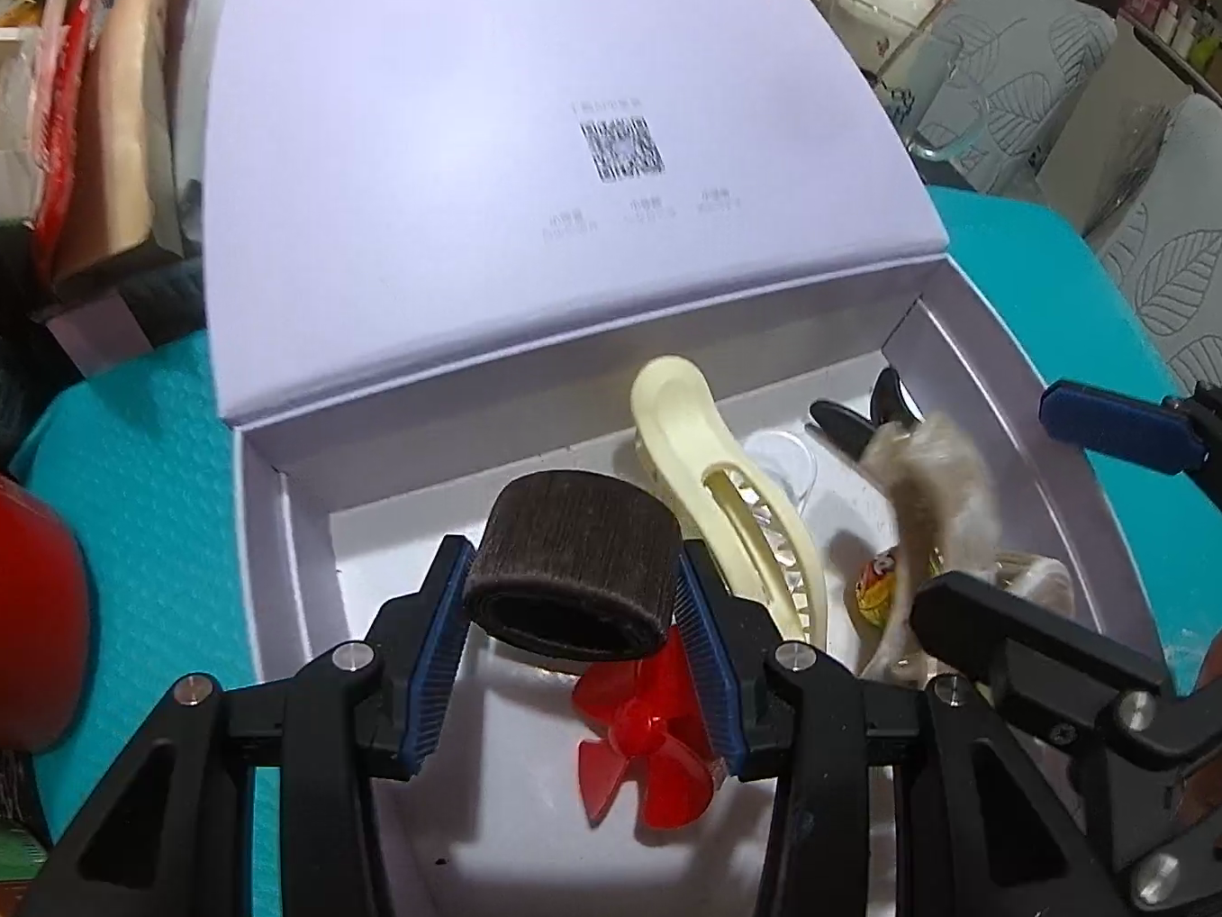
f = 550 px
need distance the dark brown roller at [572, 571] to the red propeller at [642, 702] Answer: approximately 47 mm
